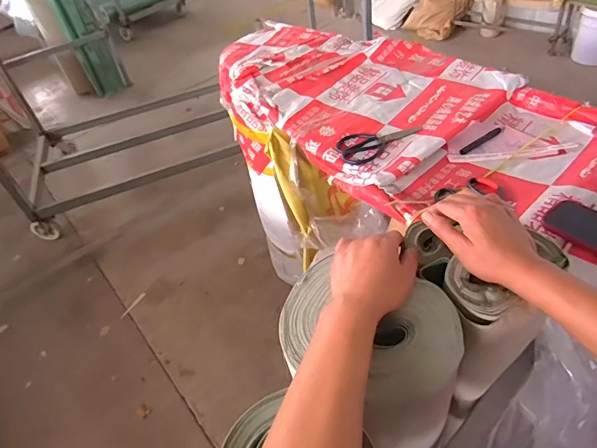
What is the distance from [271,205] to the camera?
160.0 centimetres

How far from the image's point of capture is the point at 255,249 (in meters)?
2.06

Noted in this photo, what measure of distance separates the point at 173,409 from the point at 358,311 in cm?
144.7

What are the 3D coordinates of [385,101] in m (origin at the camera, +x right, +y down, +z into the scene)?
(0.222, -0.312, 1.028)

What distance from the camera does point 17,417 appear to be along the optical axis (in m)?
1.68

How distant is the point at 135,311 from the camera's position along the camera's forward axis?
190.4 cm

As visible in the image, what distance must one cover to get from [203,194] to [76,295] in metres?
0.79

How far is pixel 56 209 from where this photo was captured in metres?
2.23

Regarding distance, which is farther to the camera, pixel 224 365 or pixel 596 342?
pixel 224 365

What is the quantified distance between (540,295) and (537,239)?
96 millimetres

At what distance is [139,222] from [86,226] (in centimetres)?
33.1

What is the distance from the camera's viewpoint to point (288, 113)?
104.2 cm

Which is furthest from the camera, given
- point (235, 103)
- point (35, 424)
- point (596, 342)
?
point (35, 424)

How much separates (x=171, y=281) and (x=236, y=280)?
31.8 cm

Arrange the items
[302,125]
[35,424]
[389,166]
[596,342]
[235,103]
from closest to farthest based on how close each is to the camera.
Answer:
[596,342] < [389,166] < [302,125] < [235,103] < [35,424]

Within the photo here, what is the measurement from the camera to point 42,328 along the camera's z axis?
1.95m

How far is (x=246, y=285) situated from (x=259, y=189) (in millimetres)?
524

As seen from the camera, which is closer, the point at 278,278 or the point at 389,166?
the point at 389,166

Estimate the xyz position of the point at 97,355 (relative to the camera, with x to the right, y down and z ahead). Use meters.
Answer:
(-0.804, 0.524, 1.780)

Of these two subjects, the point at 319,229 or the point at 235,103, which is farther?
the point at 235,103

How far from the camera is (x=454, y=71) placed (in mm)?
1084

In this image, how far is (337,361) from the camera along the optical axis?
0.36 metres

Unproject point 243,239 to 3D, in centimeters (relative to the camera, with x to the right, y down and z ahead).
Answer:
(-26.9, 7.2, 211.3)
